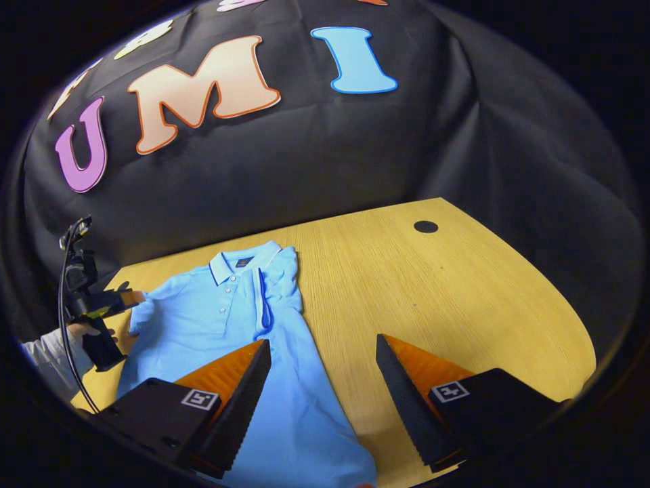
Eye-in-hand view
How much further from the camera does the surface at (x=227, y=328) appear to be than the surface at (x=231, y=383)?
Around 18.6 centimeters.
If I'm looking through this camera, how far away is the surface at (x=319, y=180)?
Around 48.6 centimeters.
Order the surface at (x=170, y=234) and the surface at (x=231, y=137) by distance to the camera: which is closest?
The surface at (x=231, y=137).
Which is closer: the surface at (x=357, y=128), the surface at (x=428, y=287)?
The surface at (x=428, y=287).
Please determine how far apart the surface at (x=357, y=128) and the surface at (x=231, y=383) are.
Around 52.6 centimeters.
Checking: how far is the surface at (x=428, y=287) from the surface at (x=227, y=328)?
Around 29.5 centimeters.
